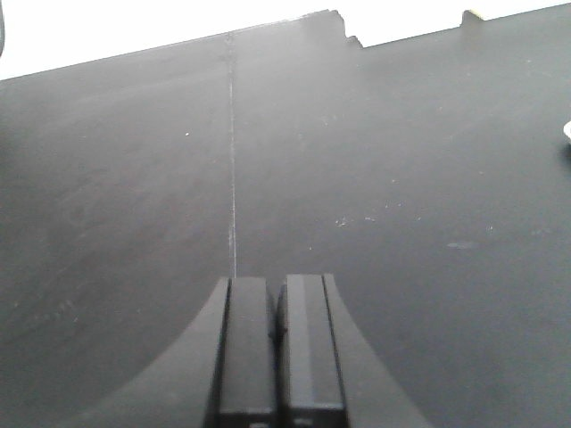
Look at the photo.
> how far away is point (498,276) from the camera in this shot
Maybe 26.3 cm.
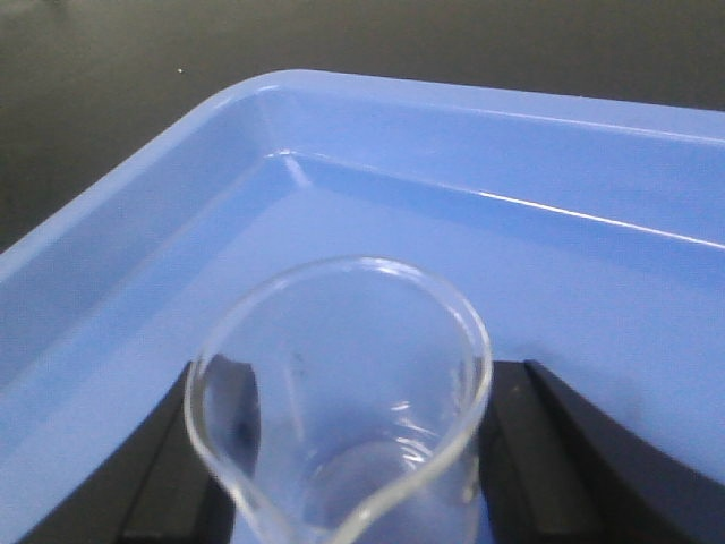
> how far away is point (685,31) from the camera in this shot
Maybe 27.7 cm.
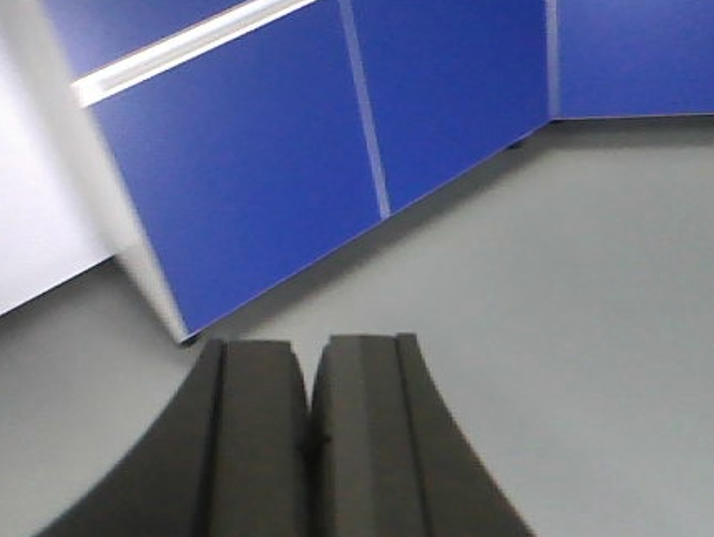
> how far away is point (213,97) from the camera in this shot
Maybe 104.8 cm.
